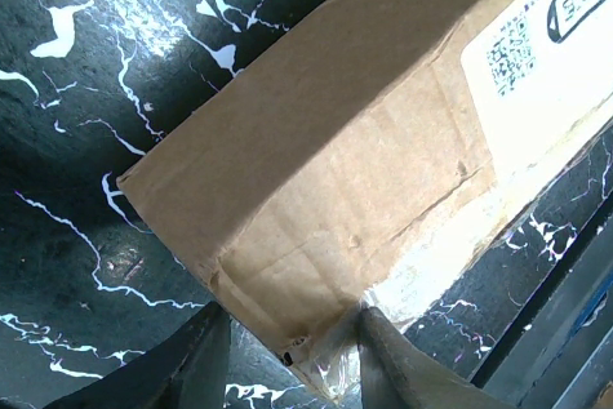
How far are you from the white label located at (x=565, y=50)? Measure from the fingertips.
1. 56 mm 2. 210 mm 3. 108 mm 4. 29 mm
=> 3
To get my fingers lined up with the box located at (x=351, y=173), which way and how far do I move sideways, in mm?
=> Right 14 mm
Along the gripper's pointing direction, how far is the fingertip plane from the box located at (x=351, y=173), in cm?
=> 1.1 cm
